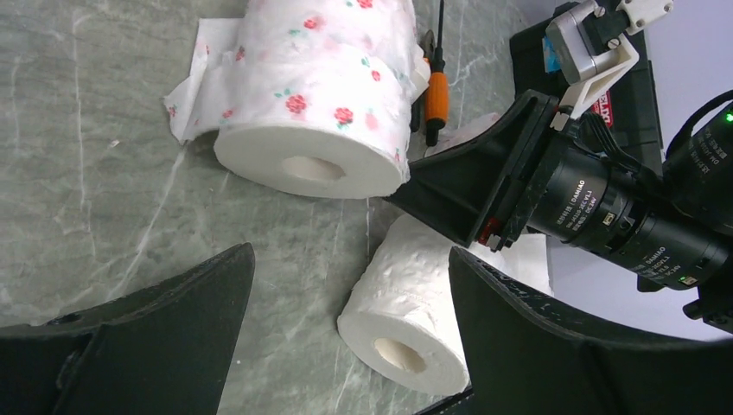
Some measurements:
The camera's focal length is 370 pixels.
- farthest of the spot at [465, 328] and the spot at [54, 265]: The spot at [54, 265].
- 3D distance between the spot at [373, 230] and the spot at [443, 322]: 0.13 m.
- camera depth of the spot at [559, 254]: 0.80 m.
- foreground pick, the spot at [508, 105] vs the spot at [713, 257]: The spot at [713, 257].
